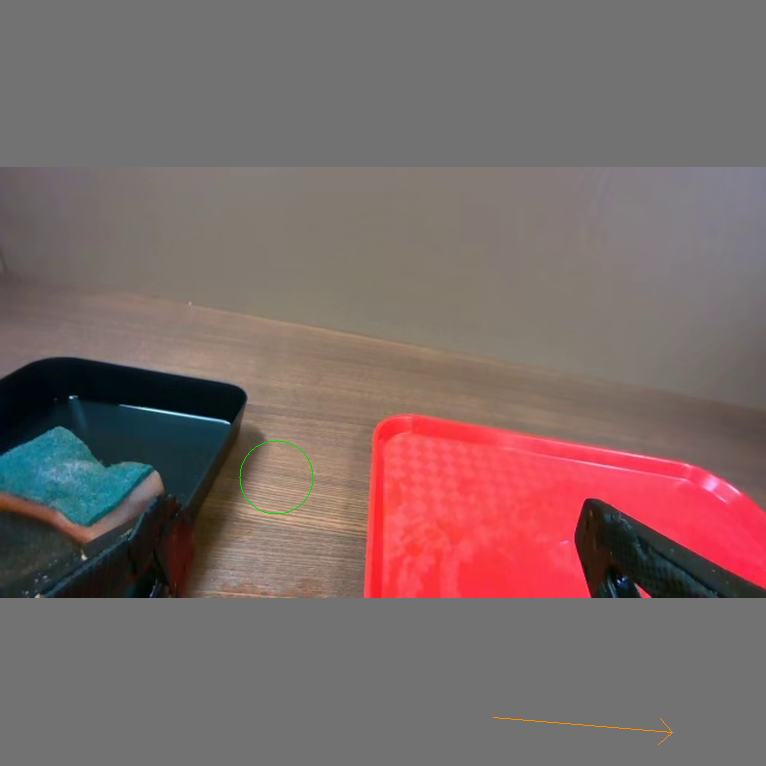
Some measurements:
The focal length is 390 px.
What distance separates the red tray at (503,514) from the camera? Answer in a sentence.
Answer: Looking through the camera, the red tray at (503,514) is about 341 millimetres away.
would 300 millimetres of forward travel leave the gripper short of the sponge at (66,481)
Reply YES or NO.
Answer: NO
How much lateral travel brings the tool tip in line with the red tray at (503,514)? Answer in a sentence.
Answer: Relative to the jaws, the side-to-side position of the red tray at (503,514) is 105 millimetres right.
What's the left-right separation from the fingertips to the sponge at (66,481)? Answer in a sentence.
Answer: The lateral shift required before the jaws line up with the sponge at (66,481) is 201 millimetres left.
